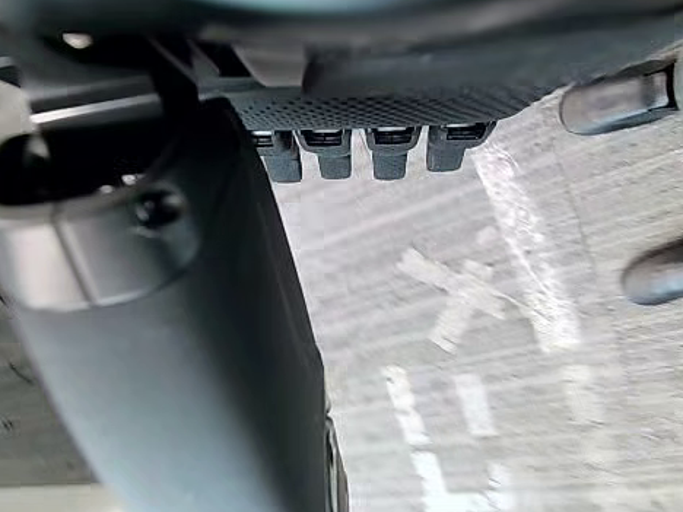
- Can you tell how far the surface at column 273, row 260 is from the camera?
- Approximately 0.065 metres.
- Pick the nearer of the surface at column 477, row 183 and the surface at column 438, row 337.
- The surface at column 477, row 183.
- Would you say the surface at column 337, row 190 lies more than 0.5 metres from where the camera is? Reply YES or NO.
- YES.
- Compute the norm of the vector from the surface at column 477, row 183 to the surface at column 275, row 479.
- Approximately 0.584 metres.
